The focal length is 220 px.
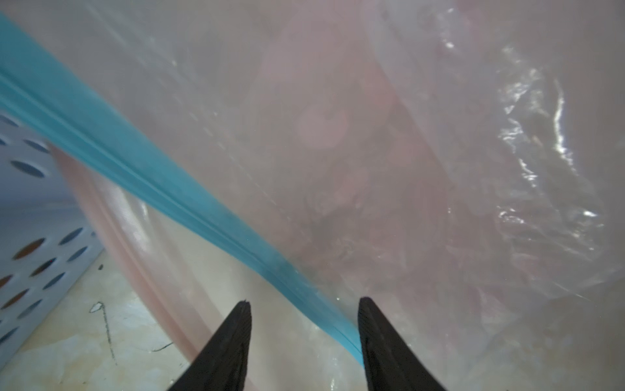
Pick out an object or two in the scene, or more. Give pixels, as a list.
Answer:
- clear zipper bag (423, 162)

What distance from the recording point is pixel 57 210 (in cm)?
7.1

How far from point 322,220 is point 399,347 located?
2.91 inches

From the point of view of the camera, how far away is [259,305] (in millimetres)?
131

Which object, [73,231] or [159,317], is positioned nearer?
[73,231]

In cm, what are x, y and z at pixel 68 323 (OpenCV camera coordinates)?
(-12.8, 6.8, 11.8)

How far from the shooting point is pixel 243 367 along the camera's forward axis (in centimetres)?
8.6

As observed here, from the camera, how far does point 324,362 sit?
0.449ft

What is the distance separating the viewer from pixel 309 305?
0.426 ft

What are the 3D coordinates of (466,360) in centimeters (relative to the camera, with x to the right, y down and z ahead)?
(10.9, 10.8, 14.7)

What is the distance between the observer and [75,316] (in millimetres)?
119

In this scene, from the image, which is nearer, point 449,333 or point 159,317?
point 159,317

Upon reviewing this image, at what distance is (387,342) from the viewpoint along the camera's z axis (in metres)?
0.072

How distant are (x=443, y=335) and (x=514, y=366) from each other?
5.8 cm

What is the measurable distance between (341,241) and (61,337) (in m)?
0.162

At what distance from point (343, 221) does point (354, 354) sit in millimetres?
79

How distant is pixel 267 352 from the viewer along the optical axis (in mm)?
132

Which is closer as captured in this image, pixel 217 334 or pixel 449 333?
pixel 217 334
